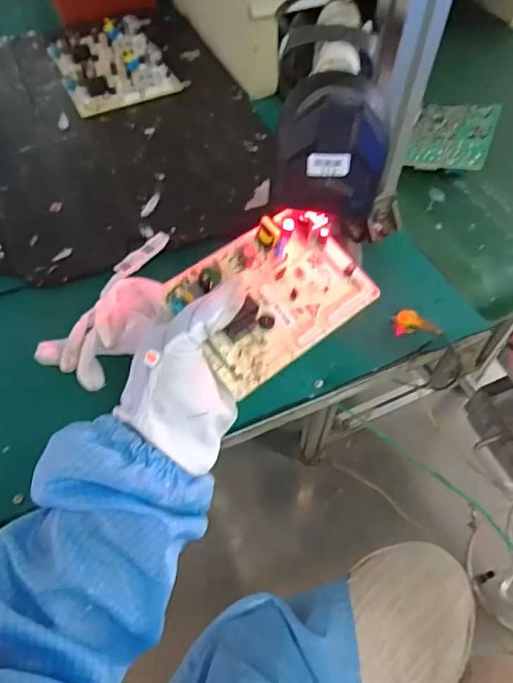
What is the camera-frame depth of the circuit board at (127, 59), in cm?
70.8
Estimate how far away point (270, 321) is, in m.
0.35
